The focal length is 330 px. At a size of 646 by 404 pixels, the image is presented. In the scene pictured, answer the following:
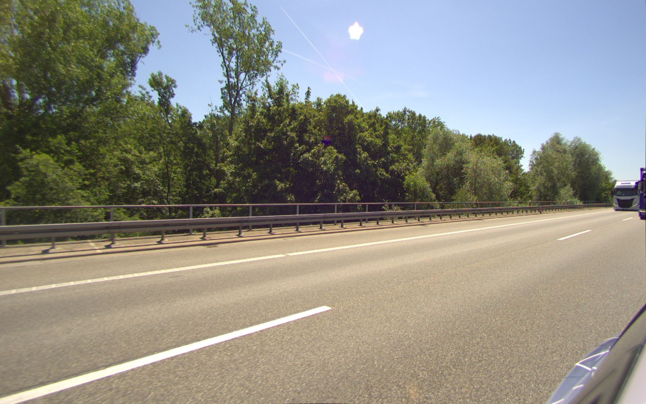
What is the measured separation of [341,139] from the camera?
24.4 meters

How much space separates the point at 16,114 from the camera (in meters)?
30.9

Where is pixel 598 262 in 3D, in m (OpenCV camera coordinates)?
(6.45, 1.42, 7.71)

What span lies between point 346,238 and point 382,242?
159 centimetres

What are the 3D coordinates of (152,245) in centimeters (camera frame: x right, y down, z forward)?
(-477, 130, 956)

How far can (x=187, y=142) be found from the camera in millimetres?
30467

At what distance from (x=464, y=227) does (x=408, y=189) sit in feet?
27.5

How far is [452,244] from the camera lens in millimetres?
10617

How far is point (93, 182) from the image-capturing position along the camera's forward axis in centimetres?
2836

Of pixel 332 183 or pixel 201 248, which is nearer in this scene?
pixel 201 248

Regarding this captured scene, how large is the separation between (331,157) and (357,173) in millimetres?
2649

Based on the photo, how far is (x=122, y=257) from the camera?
26.9 ft

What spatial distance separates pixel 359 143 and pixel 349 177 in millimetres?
4186

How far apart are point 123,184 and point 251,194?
17.7 meters

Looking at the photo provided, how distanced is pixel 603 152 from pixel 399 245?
8044 cm

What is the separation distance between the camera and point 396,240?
456 inches

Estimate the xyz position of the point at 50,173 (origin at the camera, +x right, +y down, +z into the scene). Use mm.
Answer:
(-16867, -1501, 21010)

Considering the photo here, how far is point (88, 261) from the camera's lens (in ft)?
25.0

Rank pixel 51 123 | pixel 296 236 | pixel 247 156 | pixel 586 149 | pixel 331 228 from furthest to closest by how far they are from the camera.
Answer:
pixel 586 149 → pixel 51 123 → pixel 247 156 → pixel 331 228 → pixel 296 236

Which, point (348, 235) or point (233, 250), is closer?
point (233, 250)

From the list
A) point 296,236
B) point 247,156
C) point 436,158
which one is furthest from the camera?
point 436,158

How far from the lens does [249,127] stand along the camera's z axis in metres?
20.7
